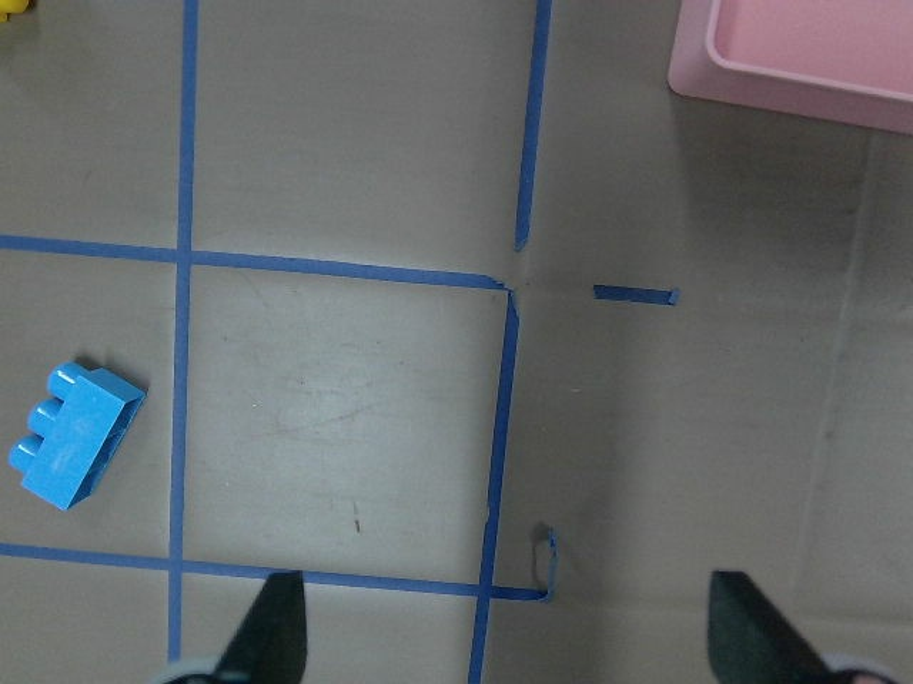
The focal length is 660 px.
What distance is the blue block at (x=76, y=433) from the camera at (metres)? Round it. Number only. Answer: 0.47
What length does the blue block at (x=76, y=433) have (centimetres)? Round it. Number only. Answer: 10
